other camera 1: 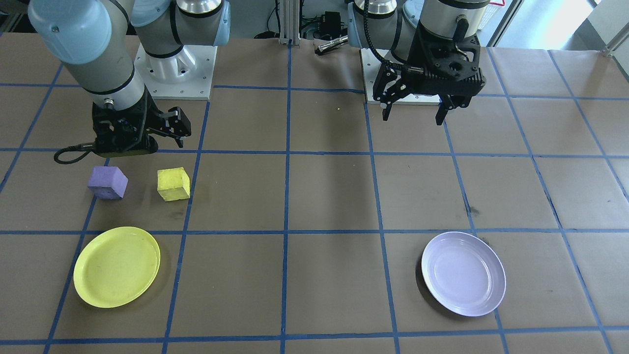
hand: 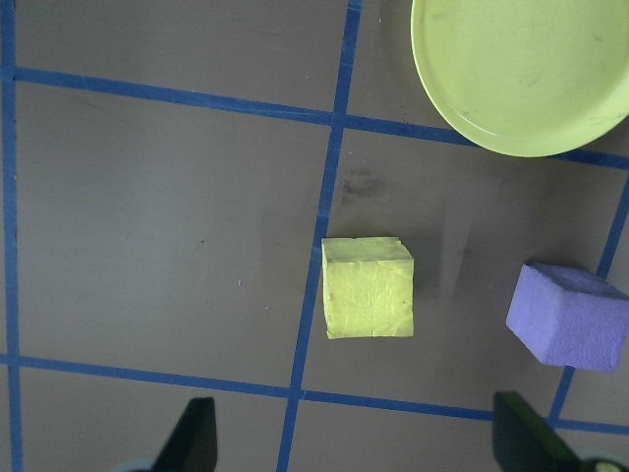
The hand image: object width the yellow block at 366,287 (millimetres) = 63
